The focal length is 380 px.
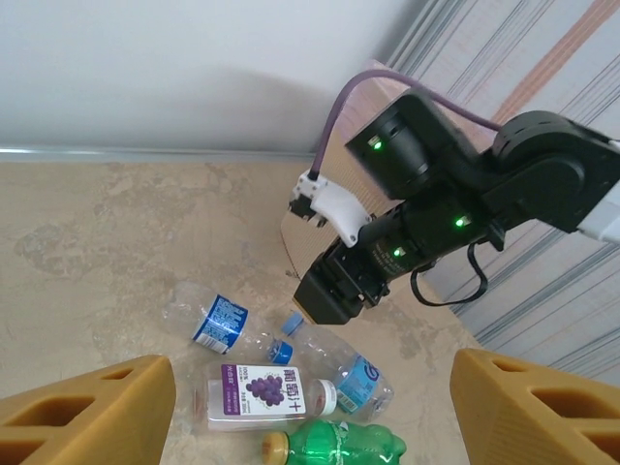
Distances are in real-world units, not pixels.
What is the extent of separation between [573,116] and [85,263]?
2.587 feet

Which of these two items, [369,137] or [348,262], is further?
[348,262]

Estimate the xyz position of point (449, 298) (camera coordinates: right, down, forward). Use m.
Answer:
(0.319, 0.154, 0.840)

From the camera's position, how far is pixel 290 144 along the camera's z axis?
3.149ft

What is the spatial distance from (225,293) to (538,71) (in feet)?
2.188

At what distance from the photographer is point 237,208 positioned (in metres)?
0.648

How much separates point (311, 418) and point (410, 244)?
234 mm

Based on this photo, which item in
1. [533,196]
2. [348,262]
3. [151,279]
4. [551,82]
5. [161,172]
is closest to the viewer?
[533,196]

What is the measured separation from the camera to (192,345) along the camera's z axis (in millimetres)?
437

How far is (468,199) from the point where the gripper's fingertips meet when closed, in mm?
225

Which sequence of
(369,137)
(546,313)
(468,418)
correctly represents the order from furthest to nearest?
(546,313), (369,137), (468,418)

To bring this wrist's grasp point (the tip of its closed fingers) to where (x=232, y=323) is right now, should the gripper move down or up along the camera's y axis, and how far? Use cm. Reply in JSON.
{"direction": "down", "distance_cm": 6.9}

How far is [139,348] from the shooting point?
1.327 feet

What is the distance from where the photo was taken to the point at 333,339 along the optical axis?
0.502 meters

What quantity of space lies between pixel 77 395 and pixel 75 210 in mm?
488

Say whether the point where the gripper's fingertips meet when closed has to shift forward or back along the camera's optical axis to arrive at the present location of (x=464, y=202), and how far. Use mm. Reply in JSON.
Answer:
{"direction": "forward", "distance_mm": 182}

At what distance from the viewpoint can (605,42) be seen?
1.998 ft

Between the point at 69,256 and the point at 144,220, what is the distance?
0.115 m

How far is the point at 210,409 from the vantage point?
361 mm

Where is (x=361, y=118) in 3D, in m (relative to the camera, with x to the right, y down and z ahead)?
(0.068, -0.135, 0.459)

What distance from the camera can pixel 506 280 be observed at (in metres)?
0.754

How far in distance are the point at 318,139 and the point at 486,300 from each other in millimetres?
566

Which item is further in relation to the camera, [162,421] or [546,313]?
[546,313]

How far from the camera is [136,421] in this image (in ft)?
0.249

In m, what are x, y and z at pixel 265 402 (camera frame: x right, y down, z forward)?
(-0.042, 0.179, 0.390)

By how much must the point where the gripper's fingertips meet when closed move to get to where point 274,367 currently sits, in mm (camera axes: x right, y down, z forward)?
(-36, 120, 330)
